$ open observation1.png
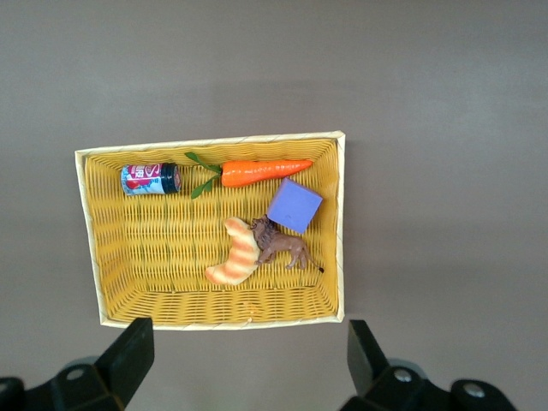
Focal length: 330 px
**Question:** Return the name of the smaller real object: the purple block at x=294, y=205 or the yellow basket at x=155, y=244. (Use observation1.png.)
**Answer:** the purple block

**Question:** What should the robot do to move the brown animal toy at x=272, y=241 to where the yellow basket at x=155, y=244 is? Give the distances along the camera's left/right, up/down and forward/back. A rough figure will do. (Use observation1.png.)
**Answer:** left by 199 mm, down by 9 mm, forward by 37 mm

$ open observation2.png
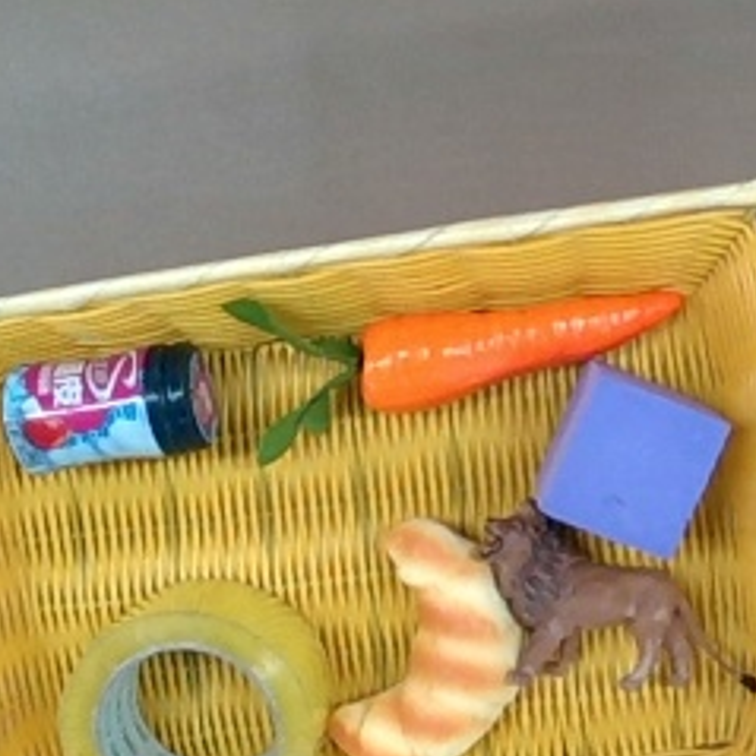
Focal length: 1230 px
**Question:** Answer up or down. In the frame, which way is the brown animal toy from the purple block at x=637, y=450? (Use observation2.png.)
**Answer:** down

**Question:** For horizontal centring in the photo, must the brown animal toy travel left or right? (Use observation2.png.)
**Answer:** left

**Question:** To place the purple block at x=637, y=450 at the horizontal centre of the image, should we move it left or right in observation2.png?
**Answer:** left

